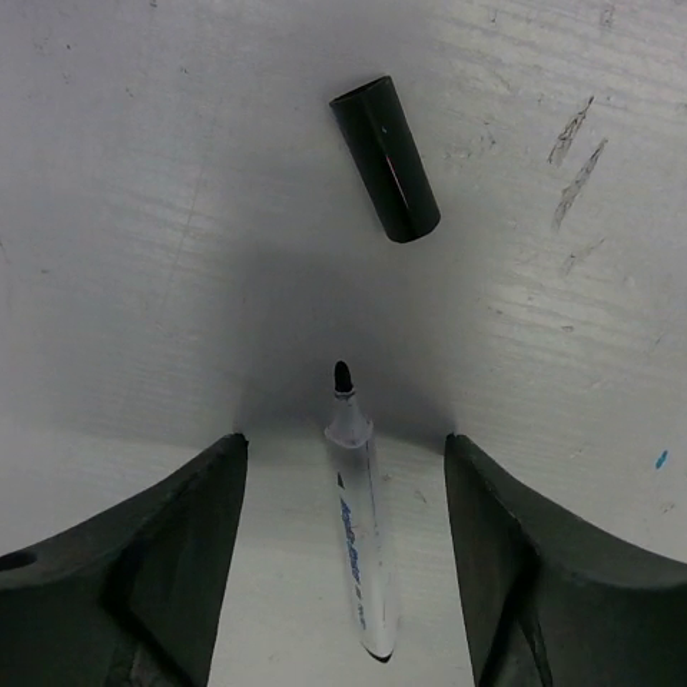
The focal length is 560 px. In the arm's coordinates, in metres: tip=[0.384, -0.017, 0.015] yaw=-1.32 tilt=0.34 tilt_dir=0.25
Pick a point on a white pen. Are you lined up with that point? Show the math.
White pen: pixel (351, 430)
Where the gripper would land: (353, 434)
Gap right in the picture ~ -0.001 m
Gap up in the picture ~ 0.001 m
Picture right, in the arm's axes = (cos(yaw), sin(yaw)) = (cos(-1.32), sin(-1.32)) = (0.248, -0.969)
Picture up, in the arm's axes = (-sin(yaw), cos(yaw)) = (0.969, 0.248)
Move = gap right * picture right + gap up * picture up = -0.001 * (0.248, -0.969) + 0.001 * (0.969, 0.248) = (0.001, 0.001) m
Target = tip + move = (0.384, -0.017) + (0.001, 0.001) = (0.385, -0.016) m
Length of the move = sqrt(0.001**2 + 0.001**2) = 0.001 m
Lined up (within 0.02 m)? 0.001 < 0.02, so yes
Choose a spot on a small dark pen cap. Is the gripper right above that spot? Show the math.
Small dark pen cap: pixel (369, 113)
Where the gripper would land: (353, 434)
Gap right in the picture ~ 0.004 m
Gap up in the picture ~ 0.080 m
Picture right, in the arm's axes = (cos(yaw), sin(yaw)) = (cos(-1.32), sin(-1.32)) = (0.248, -0.969)
Picture up, in the arm's axes = (-sin(yaw), cos(yaw)) = (0.969, 0.248)
Move = gap right * picture right + gap up * picture up = 0.004 * (0.248, -0.969) + 0.080 * (0.969, 0.248) = (0.079, 0.016) m
Target = tip + move = (0.384, -0.017) + (0.079, 0.016) = (0.463, -0.001) m
Length of the move = sqrt(0.079**2 + 0.016**2) = 0.081 m
Lined up (within 0.02 m)? 0.081 >= 0.02, so no
